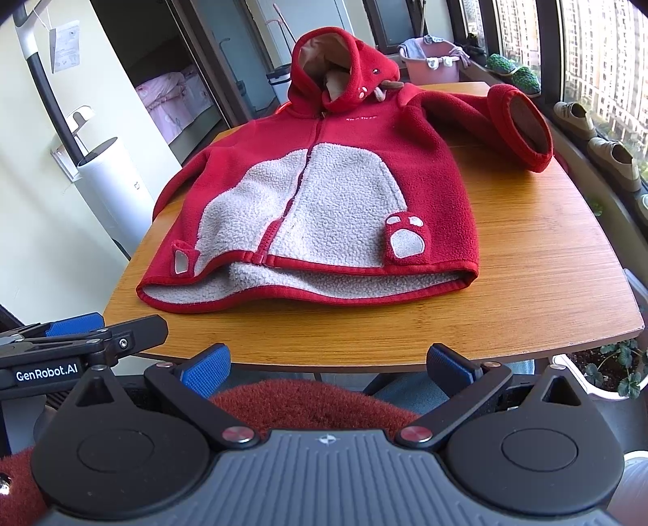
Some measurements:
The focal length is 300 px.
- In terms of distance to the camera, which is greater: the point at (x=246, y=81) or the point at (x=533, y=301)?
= point at (x=246, y=81)
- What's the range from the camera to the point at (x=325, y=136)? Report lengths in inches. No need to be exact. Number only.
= 15
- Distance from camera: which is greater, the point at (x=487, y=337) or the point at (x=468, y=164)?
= point at (x=468, y=164)
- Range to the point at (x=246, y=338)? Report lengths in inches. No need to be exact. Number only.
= 9
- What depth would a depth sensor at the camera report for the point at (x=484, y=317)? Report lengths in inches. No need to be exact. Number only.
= 7
